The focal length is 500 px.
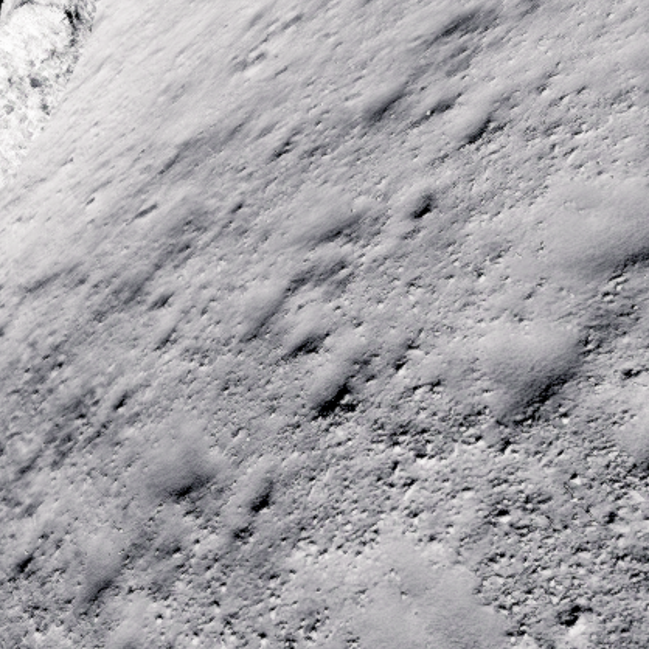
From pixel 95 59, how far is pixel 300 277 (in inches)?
690

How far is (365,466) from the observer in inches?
193

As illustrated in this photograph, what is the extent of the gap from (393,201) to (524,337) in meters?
3.05

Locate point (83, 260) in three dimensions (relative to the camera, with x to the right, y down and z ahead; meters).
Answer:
(-6.23, -1.63, 13.02)

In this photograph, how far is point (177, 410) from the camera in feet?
24.1

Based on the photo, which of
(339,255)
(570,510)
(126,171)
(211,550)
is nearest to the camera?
(570,510)

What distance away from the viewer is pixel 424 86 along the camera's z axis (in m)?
8.05

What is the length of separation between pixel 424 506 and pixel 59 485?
658 centimetres

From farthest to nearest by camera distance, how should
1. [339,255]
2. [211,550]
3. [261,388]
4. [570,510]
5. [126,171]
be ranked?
[126,171] > [339,255] > [261,388] > [211,550] > [570,510]

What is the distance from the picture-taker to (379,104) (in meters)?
8.52

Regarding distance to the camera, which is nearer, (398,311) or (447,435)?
(447,435)

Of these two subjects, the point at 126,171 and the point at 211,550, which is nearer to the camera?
the point at 211,550

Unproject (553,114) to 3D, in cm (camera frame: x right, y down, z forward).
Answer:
(279, -255, 614)

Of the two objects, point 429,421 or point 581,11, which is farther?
point 581,11

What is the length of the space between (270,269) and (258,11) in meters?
9.35

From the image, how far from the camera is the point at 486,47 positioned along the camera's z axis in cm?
766

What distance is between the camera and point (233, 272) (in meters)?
8.41

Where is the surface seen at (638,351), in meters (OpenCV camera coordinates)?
(2.62, 0.23, 4.09)

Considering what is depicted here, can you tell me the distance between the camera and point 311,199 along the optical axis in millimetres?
8167

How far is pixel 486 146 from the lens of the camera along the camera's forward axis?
649 centimetres

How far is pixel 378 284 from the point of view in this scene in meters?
6.29

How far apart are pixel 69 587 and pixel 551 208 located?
769cm

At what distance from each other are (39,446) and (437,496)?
26.7ft
